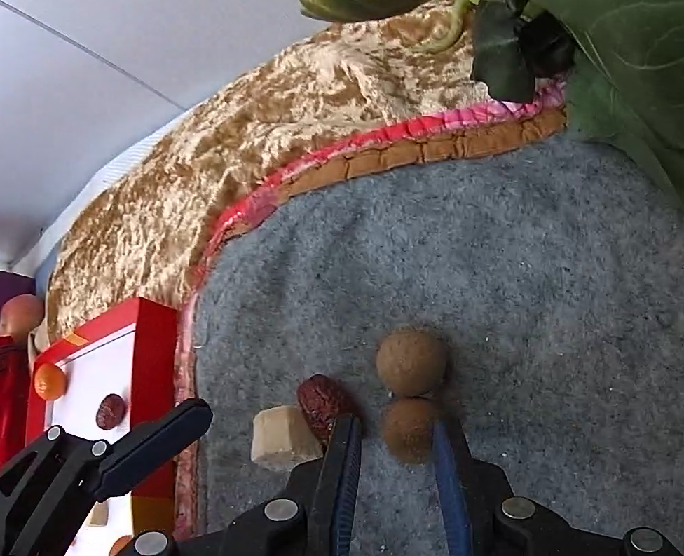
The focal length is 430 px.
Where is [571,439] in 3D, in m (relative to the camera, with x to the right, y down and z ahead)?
(0.067, 0.047, 0.108)

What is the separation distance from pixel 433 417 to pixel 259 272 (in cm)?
10.0

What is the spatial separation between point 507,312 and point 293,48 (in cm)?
22.7

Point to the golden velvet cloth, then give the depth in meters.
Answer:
(275, 136), 0.212 meters

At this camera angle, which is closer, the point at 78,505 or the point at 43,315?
the point at 78,505

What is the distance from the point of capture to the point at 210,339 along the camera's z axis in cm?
20.1

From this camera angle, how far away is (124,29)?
0.835 ft

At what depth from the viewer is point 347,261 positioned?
0.17 metres

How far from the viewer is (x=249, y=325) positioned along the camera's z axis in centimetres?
19.2

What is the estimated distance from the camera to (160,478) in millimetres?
207

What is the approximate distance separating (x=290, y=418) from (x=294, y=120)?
0.529 feet

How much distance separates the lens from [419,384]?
13.1 cm

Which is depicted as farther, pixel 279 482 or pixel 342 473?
pixel 279 482

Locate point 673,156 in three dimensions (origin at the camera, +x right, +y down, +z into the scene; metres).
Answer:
(0.086, -0.035, 0.087)

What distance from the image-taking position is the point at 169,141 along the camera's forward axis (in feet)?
1.09

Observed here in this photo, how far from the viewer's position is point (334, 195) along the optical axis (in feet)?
0.57

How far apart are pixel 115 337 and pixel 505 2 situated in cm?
31.7
